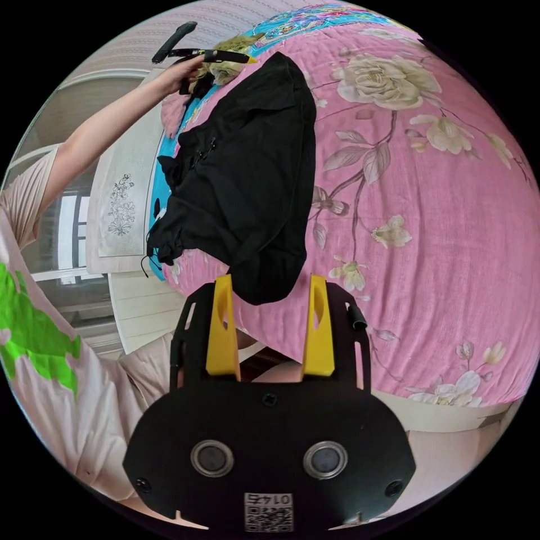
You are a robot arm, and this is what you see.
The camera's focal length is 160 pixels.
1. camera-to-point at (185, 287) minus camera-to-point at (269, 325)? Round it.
0.24 m
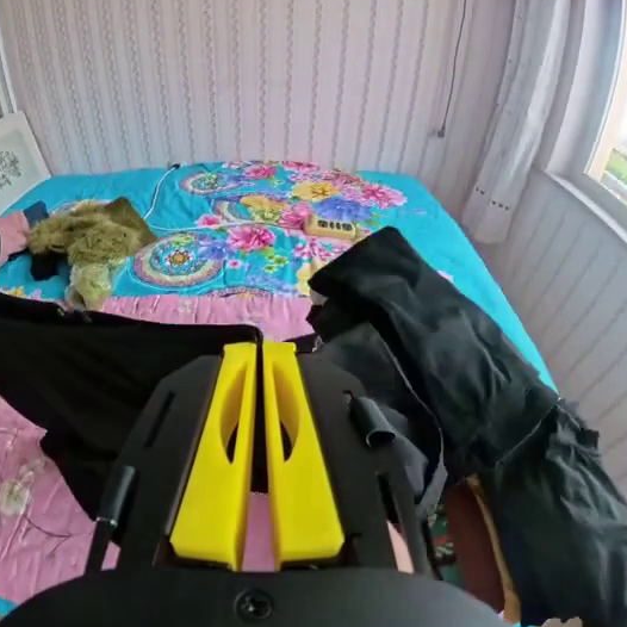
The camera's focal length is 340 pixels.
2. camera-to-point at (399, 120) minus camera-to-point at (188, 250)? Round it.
0.60 m
